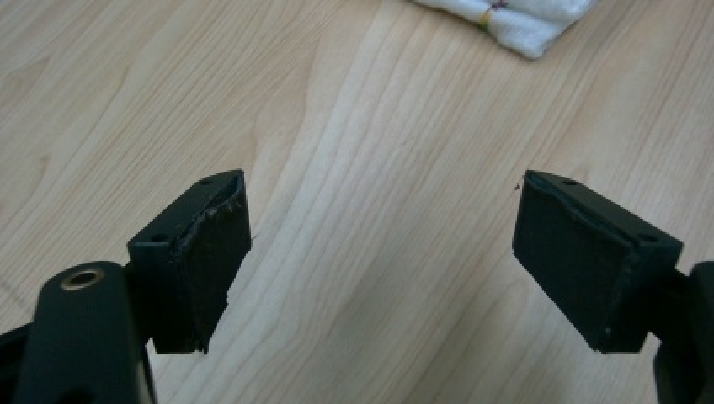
> Check whether the distance from the camera to point (356, 147) is below 14in.
Yes.
> Check whether the distance from the camera to the cloth near (506, 17) is below 8.1in.
Yes.
> Check whether the distance from the camera to point (288, 164) is below 4.2in.
No.
